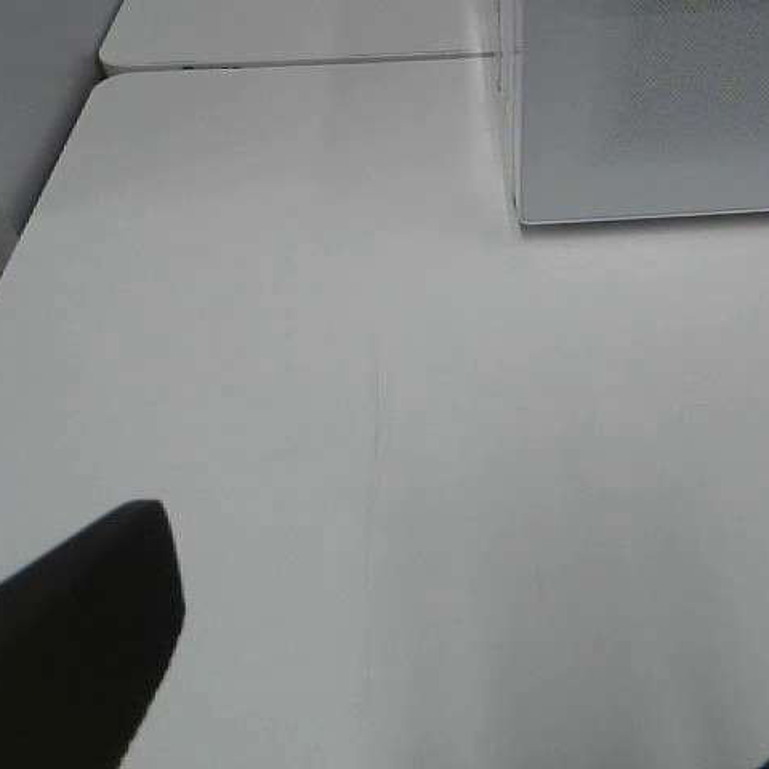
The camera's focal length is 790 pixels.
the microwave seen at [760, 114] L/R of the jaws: right
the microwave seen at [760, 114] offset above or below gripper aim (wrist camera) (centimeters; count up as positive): +3
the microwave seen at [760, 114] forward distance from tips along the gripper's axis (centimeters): 40
